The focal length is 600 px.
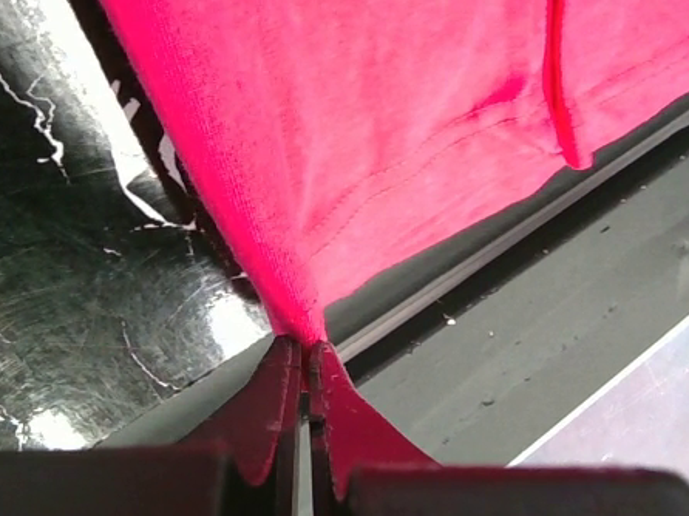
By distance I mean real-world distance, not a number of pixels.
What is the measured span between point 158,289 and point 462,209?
9.6 centimetres

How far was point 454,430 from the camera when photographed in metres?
0.262

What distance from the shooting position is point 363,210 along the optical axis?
6.54 inches

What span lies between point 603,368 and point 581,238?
0.103 metres

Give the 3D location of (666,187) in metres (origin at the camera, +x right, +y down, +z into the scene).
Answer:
(0.143, -0.031, 0.274)

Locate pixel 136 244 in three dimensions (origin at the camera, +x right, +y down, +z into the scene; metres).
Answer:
(-0.049, -0.003, 0.141)

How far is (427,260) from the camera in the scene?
0.216 metres

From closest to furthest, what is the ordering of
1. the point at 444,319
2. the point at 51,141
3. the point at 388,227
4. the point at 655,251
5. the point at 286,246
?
1. the point at 51,141
2. the point at 286,246
3. the point at 388,227
4. the point at 444,319
5. the point at 655,251

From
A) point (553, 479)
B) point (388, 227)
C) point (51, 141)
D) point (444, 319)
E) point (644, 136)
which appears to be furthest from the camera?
point (644, 136)

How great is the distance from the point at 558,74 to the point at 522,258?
0.258 feet

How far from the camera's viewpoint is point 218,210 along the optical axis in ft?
0.445

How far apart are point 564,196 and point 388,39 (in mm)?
129

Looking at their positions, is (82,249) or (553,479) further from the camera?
(82,249)

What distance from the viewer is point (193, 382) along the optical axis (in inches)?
6.70

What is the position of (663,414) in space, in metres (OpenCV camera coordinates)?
(0.220, 0.108, 0.420)

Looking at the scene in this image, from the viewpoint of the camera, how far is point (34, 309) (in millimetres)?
133

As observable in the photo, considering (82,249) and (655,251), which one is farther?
(655,251)

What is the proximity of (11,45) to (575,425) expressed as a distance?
324 mm

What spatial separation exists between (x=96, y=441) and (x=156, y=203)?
7.0cm

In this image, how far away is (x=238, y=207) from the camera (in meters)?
0.136

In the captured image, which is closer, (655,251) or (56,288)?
(56,288)

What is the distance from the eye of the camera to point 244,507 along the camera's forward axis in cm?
4.3

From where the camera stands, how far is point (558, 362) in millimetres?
289
